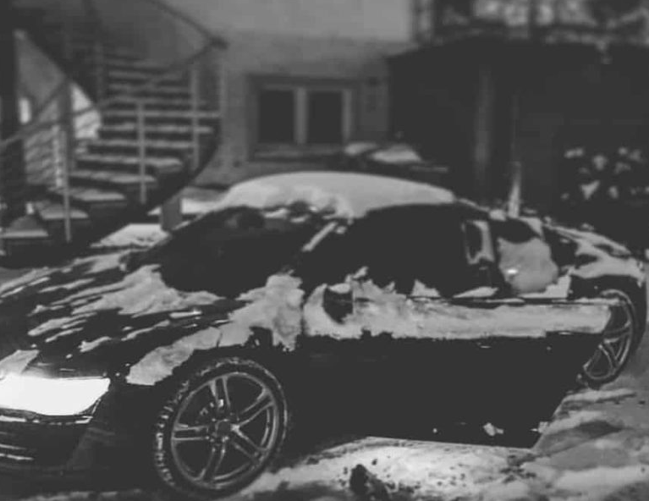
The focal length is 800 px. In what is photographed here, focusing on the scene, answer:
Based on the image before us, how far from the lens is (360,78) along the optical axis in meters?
12.8

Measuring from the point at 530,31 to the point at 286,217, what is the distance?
27.0 ft

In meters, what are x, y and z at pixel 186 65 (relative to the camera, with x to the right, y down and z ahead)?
(-1.76, -2.36, 10.32)

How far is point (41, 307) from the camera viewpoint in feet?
14.5

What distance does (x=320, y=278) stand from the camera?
444cm

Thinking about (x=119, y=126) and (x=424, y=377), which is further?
(x=119, y=126)

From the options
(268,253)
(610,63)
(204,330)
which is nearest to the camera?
(204,330)

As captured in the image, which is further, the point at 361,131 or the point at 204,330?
the point at 361,131

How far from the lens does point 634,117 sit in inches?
474

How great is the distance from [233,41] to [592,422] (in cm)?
889

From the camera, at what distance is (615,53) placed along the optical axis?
1155 centimetres

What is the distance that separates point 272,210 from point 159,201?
13.5ft

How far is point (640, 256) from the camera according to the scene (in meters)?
8.91

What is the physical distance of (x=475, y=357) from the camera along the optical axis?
4283mm

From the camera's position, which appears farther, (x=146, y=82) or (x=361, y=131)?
(x=361, y=131)

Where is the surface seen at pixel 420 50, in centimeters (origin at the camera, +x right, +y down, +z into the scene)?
(141, -295, 1190)

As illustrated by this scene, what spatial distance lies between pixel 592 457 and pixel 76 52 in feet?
30.9

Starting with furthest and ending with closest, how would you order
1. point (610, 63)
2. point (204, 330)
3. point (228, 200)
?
point (610, 63), point (228, 200), point (204, 330)

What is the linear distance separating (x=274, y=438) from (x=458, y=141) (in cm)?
850

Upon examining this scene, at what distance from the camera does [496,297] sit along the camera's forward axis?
4.50 m

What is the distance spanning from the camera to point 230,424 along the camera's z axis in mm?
3860

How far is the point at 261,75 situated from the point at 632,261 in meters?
7.78

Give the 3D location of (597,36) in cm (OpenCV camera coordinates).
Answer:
(433, -338, 1277)
